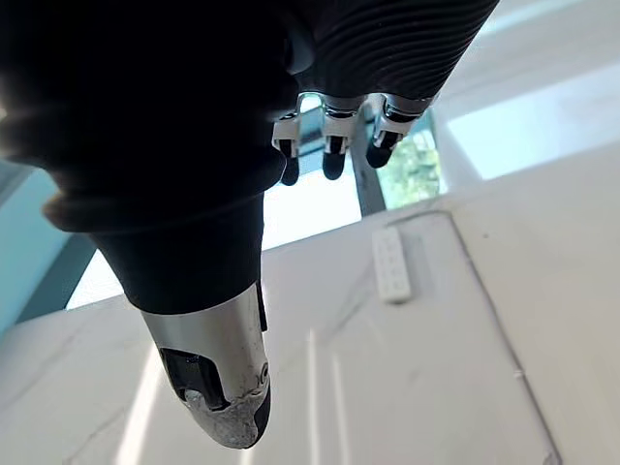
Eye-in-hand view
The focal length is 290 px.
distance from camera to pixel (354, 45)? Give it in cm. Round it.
About 7cm

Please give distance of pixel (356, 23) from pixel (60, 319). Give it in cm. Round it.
About 132cm

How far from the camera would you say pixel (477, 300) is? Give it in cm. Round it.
About 61cm

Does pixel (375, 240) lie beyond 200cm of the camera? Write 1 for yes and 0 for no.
0

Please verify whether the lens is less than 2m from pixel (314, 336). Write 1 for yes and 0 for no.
1

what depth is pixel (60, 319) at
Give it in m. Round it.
About 1.02m

